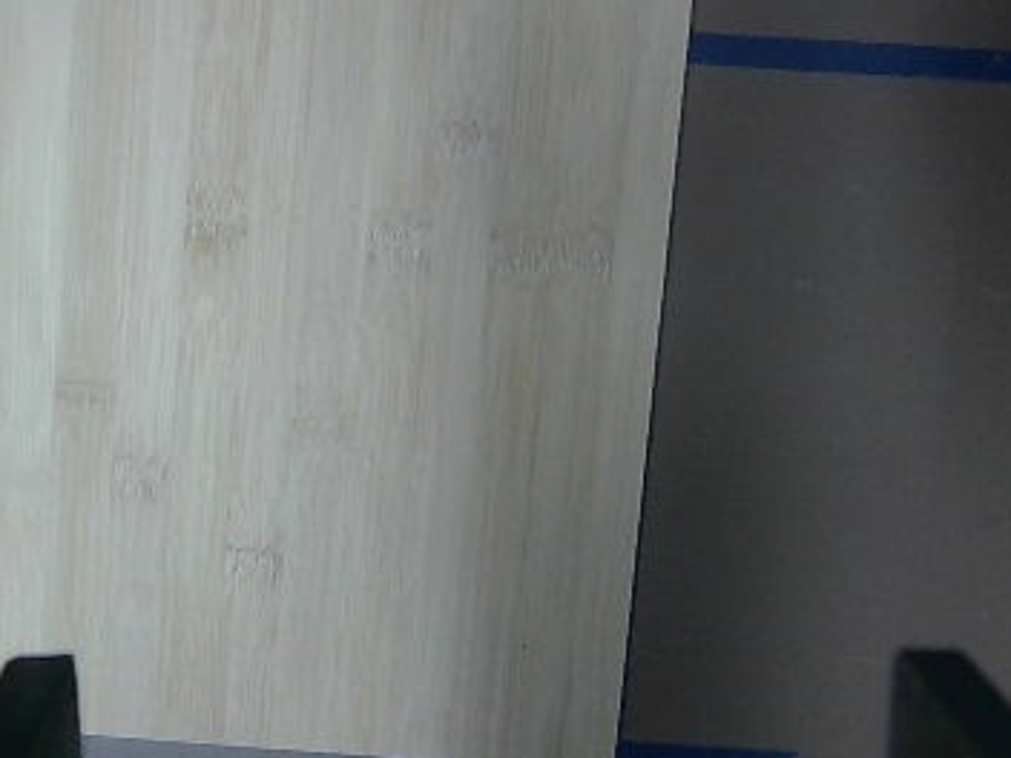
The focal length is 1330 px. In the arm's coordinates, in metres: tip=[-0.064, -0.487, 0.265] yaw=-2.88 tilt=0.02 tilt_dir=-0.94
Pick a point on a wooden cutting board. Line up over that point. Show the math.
Wooden cutting board: at (294, 10)
Spot straight below the gripper: (421, 312)
Gap right in the image ≈ -0.038 m
Gap up in the image ≈ 0.095 m
Image right, in the arm's axes = (cos(yaw), sin(yaw)) = (cos(-2.88), sin(-2.88)) = (-0.966, -0.259)
Image up, in the arm's axes = (-sin(yaw), cos(yaw)) = (0.259, -0.966)
Move = gap right · image right + gap up · image up = -0.038 · (-0.966, -0.259) + 0.095 · (0.259, -0.966) = (0.061, -0.082) m
Target = tip + move = (-0.064, -0.487) + (0.061, -0.082) = (-0.003, -0.569) m
Distance to move = √(0.061² + (-0.082)²) = 0.102 m
Lined up before the move (within 0.02 m)? 0.102 ≥ 0.02, so no
